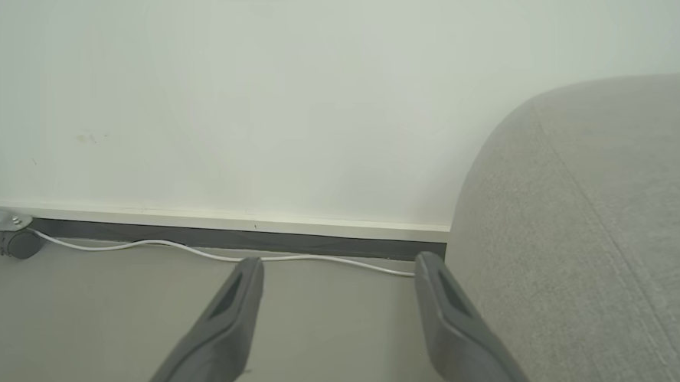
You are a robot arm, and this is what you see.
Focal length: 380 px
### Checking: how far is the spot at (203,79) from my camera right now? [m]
The depth is 0.531 m.

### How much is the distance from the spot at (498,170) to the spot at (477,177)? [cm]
My estimate is 4.3 cm.

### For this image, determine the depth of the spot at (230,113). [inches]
Estimated at 21.9 in.

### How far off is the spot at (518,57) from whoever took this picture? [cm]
Somewhere near 45.7 cm.

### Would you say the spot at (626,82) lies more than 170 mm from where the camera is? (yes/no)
Yes.

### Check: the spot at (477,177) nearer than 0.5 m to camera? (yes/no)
Yes.

